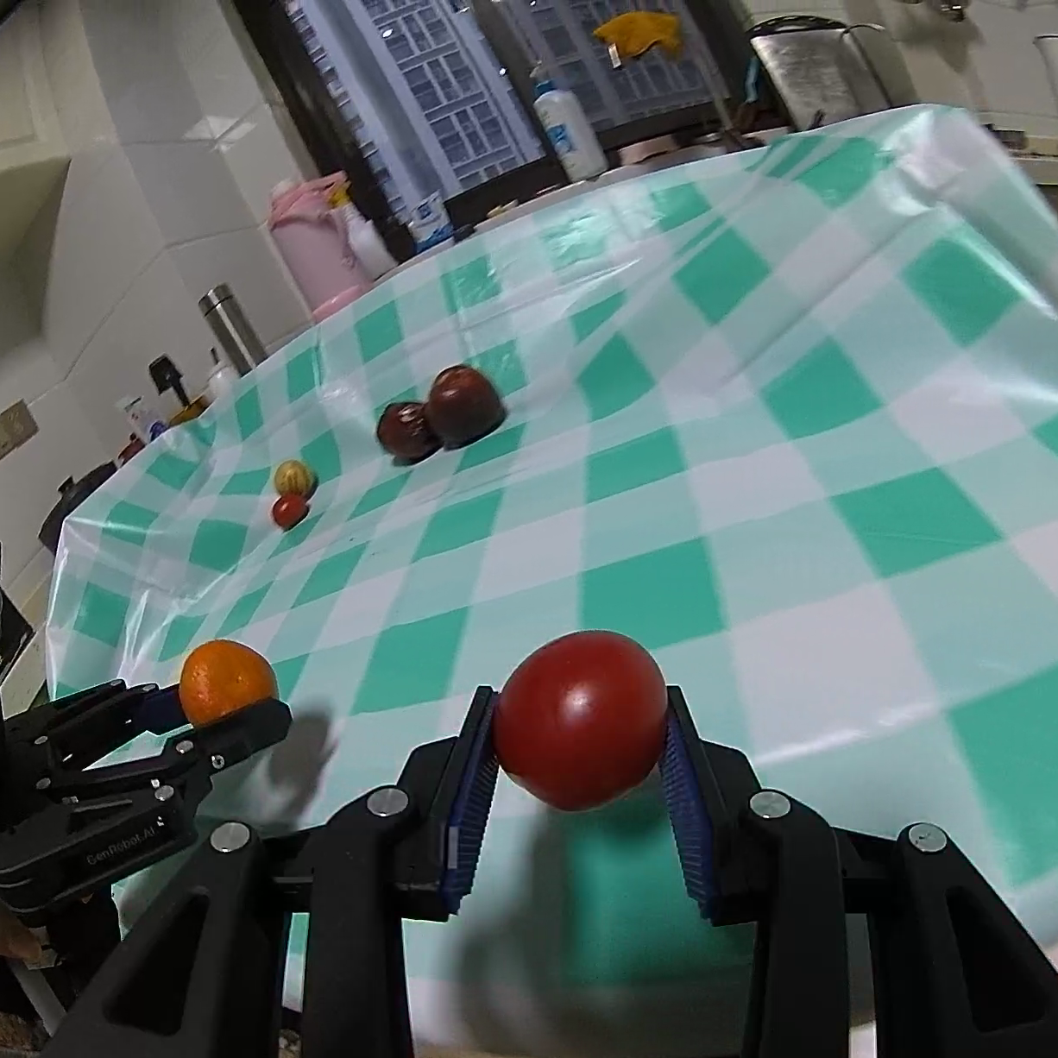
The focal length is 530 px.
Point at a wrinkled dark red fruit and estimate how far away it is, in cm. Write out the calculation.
Position in the image: (466, 406)
Endpoints: (429, 421), (493, 387)
Size in the image = sqrt((493 - 429)**2 + (421 - 387)**2) = 72 px
True size ~ 6.1 cm
Distance from the camera = focal length * true size / size in the image = 530 * 6.1 / 72 = 44.9 cm
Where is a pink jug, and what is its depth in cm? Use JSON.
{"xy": [307, 228], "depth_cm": 71.4}
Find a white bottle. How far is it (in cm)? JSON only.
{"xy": [562, 115], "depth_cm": 78.0}
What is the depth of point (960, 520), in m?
0.163
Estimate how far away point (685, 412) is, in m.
0.313
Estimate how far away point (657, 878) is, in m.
0.121
